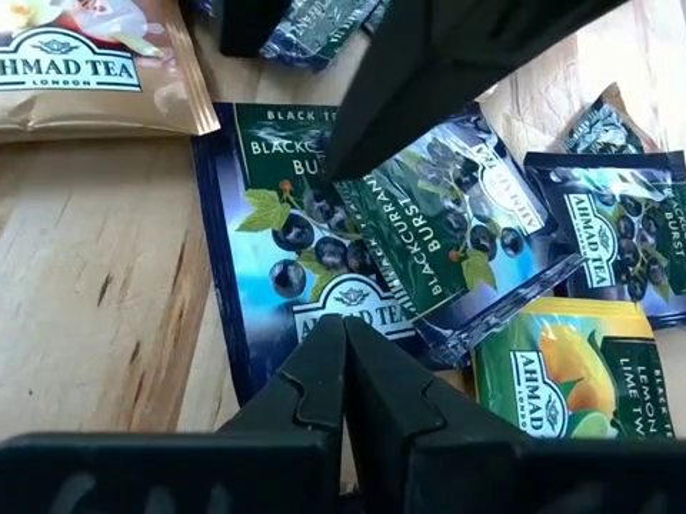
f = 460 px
> Which lies at the greater depth: the navy blackcurrant sachet near (273, 309) or the point at (440, 421)?
the navy blackcurrant sachet near (273, 309)
> Depth of the point at (395, 330) from the viewer? Answer in inches. No need to be exact.
5 inches
> I'm wondering how far the navy blackcurrant sachet near (273, 309) is from the point at (469, 29). Answer in inches. No need to be exact.
3 inches
> Identify whichever of the point at (289, 207) and the point at (406, 373) lies farther from the camera.
the point at (289, 207)
> What is the depth value of the point at (469, 29)? Answer in inches. No need to be exact.
3 inches
